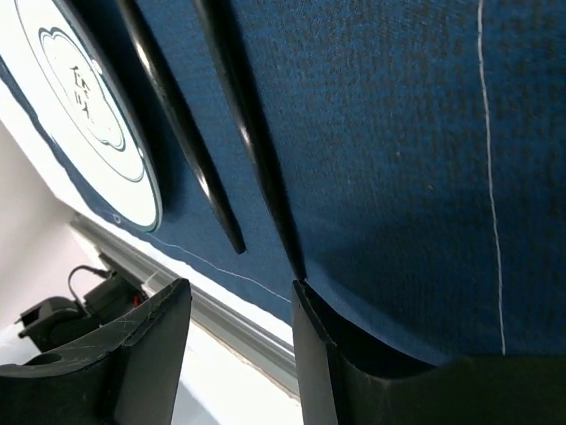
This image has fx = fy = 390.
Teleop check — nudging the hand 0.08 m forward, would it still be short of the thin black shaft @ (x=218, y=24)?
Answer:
no
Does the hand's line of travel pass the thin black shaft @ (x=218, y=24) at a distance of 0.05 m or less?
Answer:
no
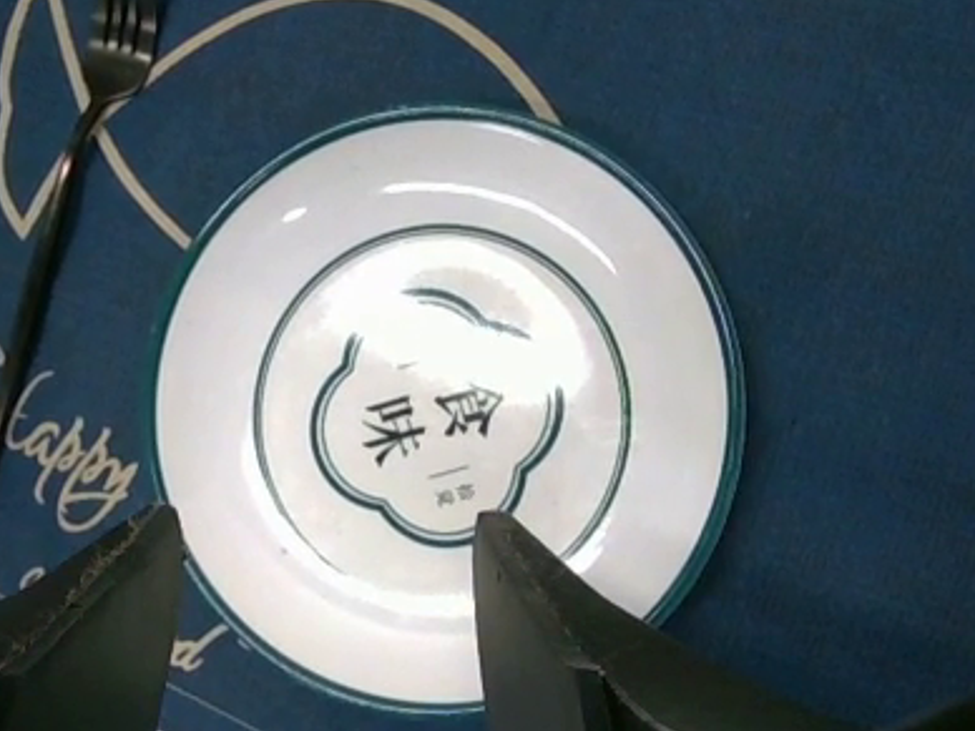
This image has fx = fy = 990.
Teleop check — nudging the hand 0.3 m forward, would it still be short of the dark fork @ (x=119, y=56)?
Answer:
no
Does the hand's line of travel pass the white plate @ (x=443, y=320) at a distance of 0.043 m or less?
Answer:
no
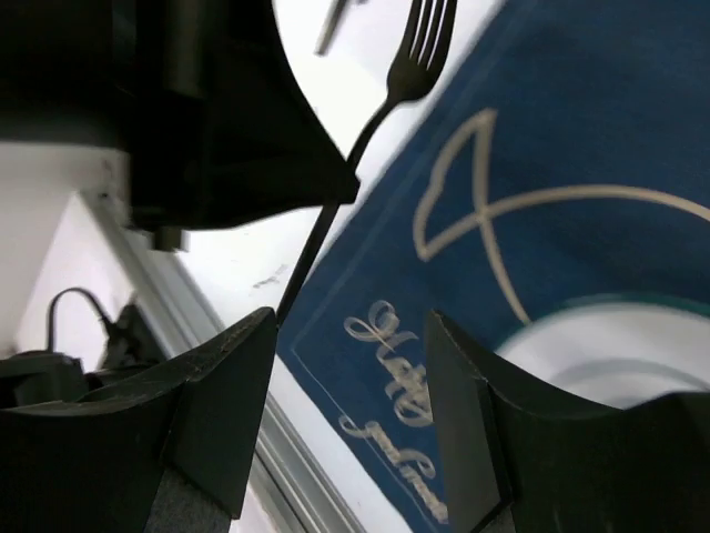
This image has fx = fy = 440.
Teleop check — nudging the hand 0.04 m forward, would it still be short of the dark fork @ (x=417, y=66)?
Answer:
yes
